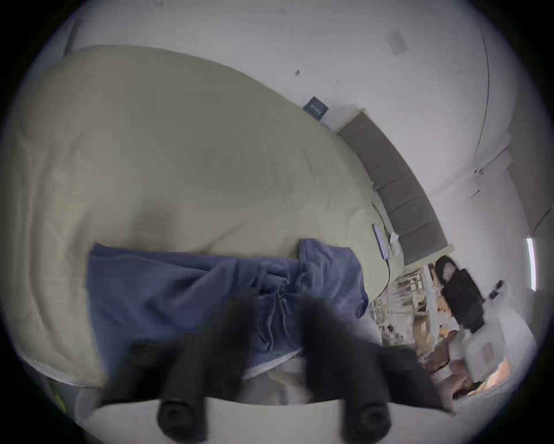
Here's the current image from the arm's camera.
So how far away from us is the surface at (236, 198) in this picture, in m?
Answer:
About 0.253 meters.
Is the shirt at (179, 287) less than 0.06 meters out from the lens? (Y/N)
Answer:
N.
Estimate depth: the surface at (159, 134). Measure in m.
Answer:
About 0.199 meters.
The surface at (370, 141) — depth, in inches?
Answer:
About 37.6 inches.
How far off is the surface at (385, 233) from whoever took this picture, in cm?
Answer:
About 72.9 centimeters.
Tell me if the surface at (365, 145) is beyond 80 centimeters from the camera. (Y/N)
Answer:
Y.
